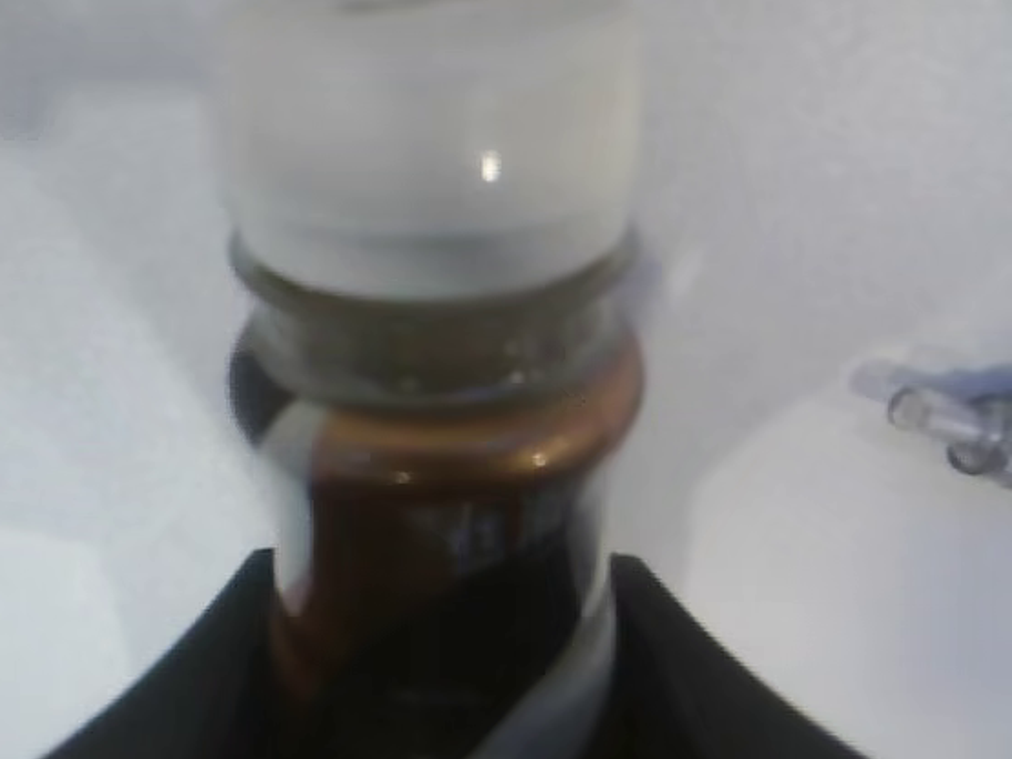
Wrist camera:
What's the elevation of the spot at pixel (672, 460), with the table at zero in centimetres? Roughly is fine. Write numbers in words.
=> Zero centimetres.
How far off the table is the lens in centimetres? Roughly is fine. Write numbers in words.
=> Ten centimetres.
